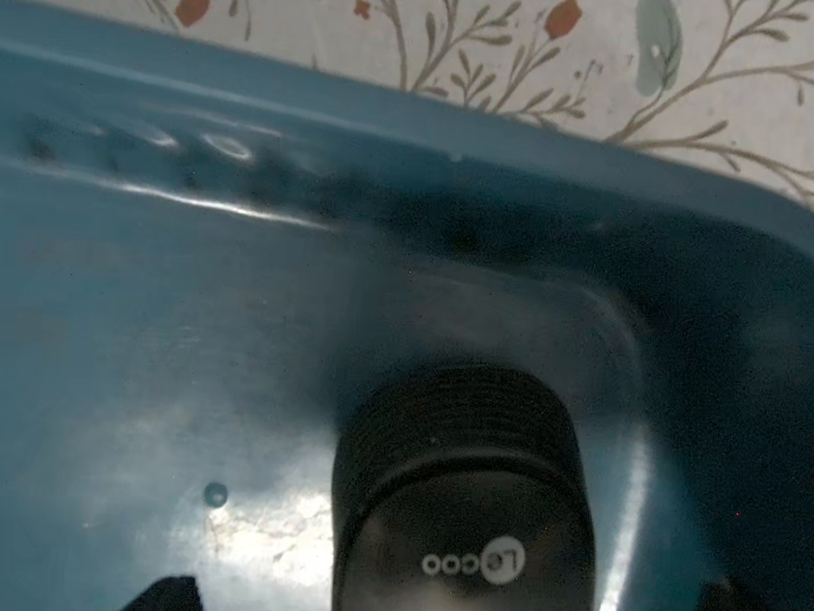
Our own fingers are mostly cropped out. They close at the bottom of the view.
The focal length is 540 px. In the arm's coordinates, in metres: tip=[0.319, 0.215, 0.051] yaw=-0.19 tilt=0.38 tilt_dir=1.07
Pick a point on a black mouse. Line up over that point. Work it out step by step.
Black mouse: at (463, 561)
Spot straight below the gripper: (452, 577)
Gap right in the picture ≈ 0.003 m
Gap up in the picture ≈ 0.003 m
Picture right, in the arm's axes = (cos(yaw), sin(yaw)) = (cos(-0.19), sin(-0.19)) = (0.982, -0.189)
Picture up, in the arm's axes = (-sin(yaw), cos(yaw)) = (0.189, 0.982)
Move = gap right × picture right + gap up × picture up = 0.003 × (0.982, -0.189) + 0.003 × (0.189, 0.982) = (0.004, 0.002) m
New position = tip + move = (0.319, 0.215) + (0.004, 0.002) = (0.323, 0.217) m
Distance to move = √(0.004² + 0.002²) = 0.004 m
Lined up already (within 0.02 m)? 0.004 < 0.02, so yes
